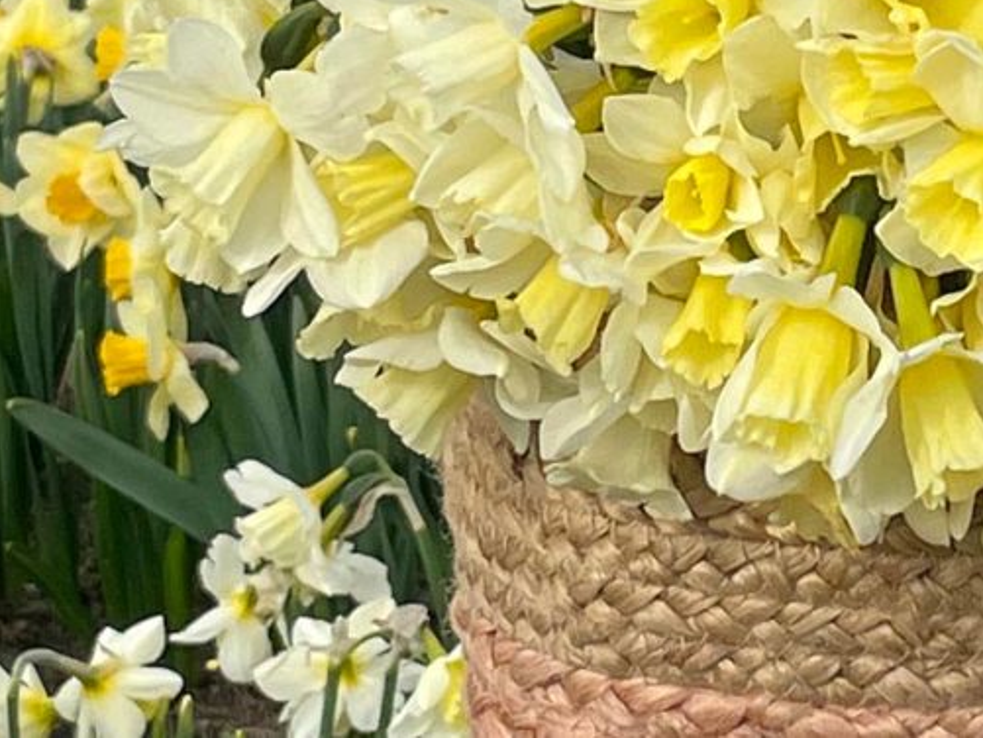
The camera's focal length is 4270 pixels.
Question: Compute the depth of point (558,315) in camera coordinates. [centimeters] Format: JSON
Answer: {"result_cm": 107.6}

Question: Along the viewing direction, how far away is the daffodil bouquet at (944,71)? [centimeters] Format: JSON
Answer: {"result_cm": 104.4}

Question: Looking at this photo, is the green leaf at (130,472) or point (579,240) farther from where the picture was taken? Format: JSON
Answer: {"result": "green leaf at (130,472)"}

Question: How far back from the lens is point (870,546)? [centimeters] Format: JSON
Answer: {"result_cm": 110.2}

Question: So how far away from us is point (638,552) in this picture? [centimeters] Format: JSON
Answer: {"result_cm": 112.3}

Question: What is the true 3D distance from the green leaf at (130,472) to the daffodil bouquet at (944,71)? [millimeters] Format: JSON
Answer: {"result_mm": 706}

